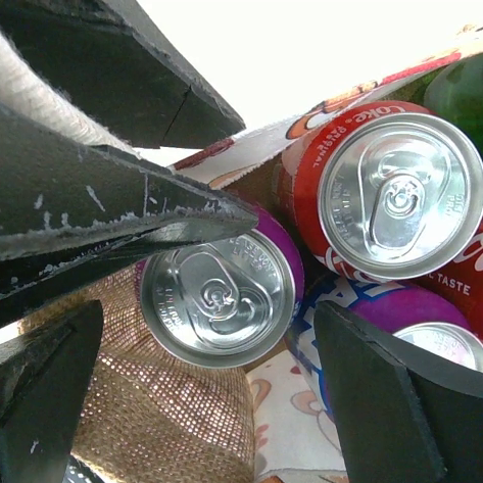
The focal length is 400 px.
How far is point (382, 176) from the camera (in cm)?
12.6
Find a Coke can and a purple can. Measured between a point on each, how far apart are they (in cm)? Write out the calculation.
Coke can: pixel (382, 193), depth ≈ 12.7 cm
Purple can: pixel (399, 306), depth ≈ 13.4 cm
Gap in the image plane ≈ 3.8 cm
Depth gap = 13.4 - 12.7 = 0.7 cm
Straight-line distance = √(gap in the image plane² + depth gap²) = √(3.8² + 0.7²) = 3.9 cm
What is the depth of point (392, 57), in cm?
22.5
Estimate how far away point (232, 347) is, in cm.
13.5
